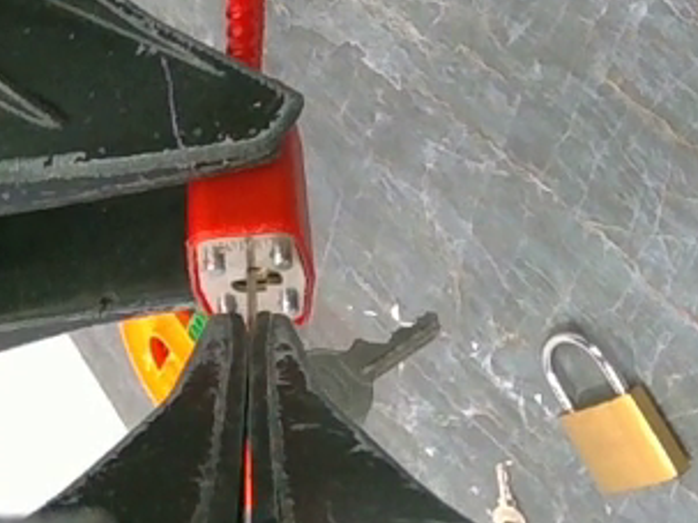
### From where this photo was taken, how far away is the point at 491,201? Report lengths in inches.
14.0 inches.

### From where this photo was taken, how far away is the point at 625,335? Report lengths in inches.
13.3 inches.

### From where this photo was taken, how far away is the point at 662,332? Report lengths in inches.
12.8 inches.

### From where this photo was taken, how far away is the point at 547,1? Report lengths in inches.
11.8 inches.

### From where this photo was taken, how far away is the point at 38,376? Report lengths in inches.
29.3 inches.

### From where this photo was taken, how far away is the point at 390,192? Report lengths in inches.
15.4 inches.

